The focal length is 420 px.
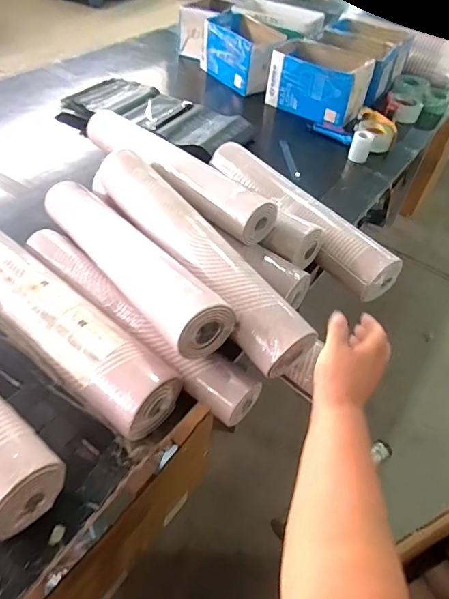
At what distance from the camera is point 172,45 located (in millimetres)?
1843

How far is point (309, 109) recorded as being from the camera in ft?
4.402

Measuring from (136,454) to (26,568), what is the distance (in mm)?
172

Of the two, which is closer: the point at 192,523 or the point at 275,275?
the point at 275,275

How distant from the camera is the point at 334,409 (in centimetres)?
45.0

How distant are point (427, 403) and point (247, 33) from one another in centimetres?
170.1

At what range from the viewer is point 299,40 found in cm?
140.7

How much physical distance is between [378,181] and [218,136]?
0.446 meters

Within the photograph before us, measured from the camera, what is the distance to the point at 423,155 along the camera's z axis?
7.979 feet

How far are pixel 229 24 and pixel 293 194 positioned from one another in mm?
1076

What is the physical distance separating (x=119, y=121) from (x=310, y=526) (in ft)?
2.940

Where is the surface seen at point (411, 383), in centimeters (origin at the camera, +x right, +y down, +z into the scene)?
(87.7, 39.1, 198.0)

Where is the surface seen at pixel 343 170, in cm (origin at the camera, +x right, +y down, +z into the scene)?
(34.8, -37.8, 123.6)

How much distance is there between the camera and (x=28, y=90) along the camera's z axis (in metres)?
1.427

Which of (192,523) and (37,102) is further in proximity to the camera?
(37,102)

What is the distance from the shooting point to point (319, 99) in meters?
1.307

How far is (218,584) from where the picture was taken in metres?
1.224

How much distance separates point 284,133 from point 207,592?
1.423 m

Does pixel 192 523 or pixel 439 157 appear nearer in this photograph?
pixel 192 523

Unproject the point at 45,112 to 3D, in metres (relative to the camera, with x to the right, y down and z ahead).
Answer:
(-0.616, -0.642, 1.455)

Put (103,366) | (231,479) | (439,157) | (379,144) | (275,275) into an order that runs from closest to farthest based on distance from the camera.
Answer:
(103,366), (275,275), (379,144), (231,479), (439,157)

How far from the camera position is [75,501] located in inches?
21.01

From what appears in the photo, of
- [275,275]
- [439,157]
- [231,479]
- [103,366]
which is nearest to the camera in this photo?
[103,366]
